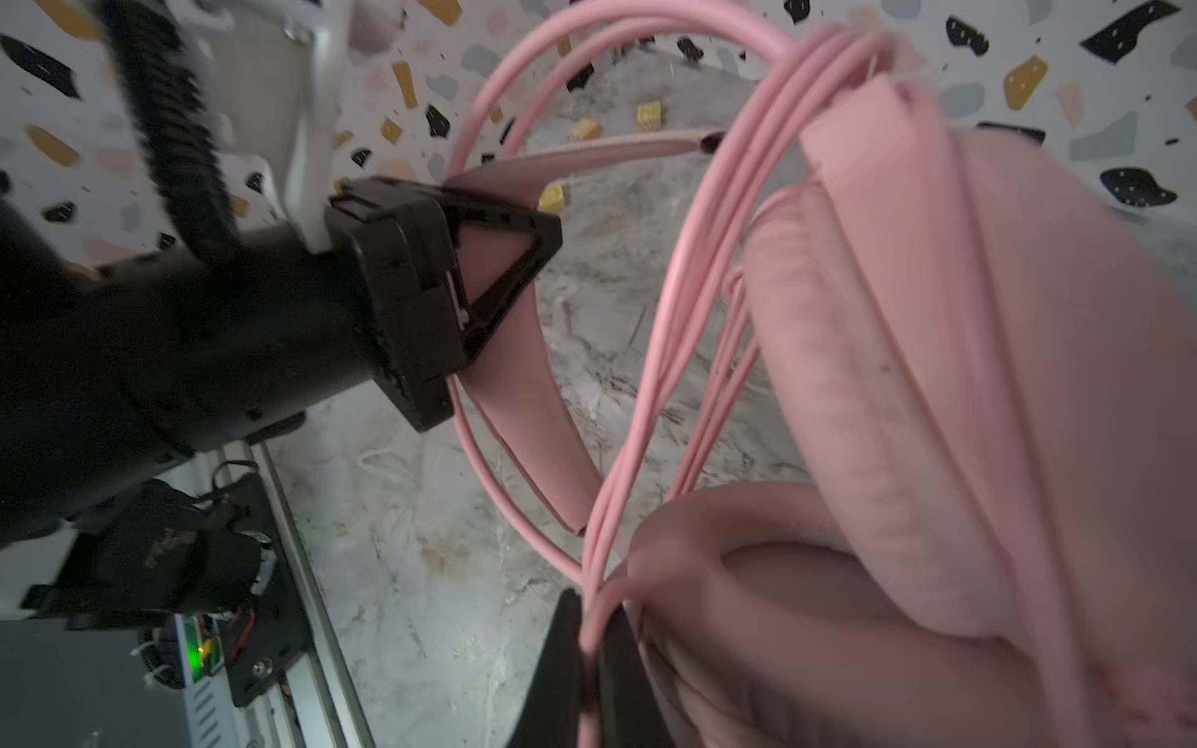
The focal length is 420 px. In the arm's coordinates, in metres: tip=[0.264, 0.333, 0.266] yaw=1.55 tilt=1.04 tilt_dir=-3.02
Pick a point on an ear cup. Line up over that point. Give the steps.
Ear cup: at (971, 388)
Spot straight below the gripper: (669, 634)
Error right in the image ≈ 0.071 m
Error up in the image ≈ 0.024 m
Image right, in the arm's axes = (cos(yaw), sin(yaw)) = (cos(1.55), sin(1.55)) = (0.021, 1.000)
Image up, in the arm's axes = (-sin(yaw), cos(yaw)) = (-1.000, 0.021)
Move = error right · image right + error up · image up = 0.071 · (0.021, 1.000) + 0.024 · (-1.000, 0.021) = (-0.023, 0.072) m
New position = tip + move = (0.264, 0.333) + (-0.023, 0.072) = (0.241, 0.405) m
Distance to move = √((-0.023)² + 0.072²) = 0.076 m
Lined up already (within 0.02 m)? 0.076 ≥ 0.02, so no
